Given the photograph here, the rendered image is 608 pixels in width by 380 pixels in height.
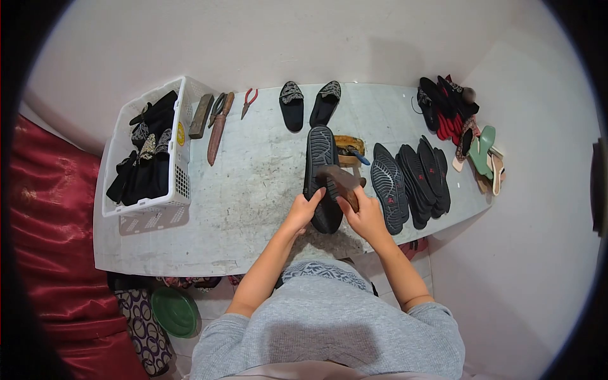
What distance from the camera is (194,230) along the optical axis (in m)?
0.529

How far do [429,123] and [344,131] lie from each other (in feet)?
1.372

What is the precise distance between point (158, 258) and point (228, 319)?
17.28 inches

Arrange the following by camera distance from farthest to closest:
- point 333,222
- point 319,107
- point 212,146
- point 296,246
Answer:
1. point 319,107
2. point 212,146
3. point 296,246
4. point 333,222

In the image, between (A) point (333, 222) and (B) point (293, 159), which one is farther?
(B) point (293, 159)

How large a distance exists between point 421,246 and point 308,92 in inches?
51.58

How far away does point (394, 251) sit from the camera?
329 mm

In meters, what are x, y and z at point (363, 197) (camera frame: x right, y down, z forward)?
(0.099, 0.017, 0.344)

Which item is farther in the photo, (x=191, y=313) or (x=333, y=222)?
(x=191, y=313)

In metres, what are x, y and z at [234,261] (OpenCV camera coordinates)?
(-0.217, 0.214, 0.512)

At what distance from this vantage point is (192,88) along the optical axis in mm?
588

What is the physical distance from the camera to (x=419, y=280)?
322mm

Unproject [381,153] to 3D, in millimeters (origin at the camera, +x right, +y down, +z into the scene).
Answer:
(256, -122, 645)

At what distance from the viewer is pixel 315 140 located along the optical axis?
0.427 metres

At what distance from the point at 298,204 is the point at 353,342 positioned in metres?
0.294

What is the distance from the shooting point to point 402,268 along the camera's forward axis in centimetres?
32.2

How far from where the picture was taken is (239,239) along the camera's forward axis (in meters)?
0.536

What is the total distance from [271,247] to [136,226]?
58.1 centimetres

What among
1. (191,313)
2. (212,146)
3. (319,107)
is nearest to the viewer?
(212,146)

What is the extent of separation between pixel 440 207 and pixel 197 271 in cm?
82.7

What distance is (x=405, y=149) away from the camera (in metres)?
0.635

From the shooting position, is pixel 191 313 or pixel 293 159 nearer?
pixel 293 159

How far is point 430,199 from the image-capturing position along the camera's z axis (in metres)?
0.545
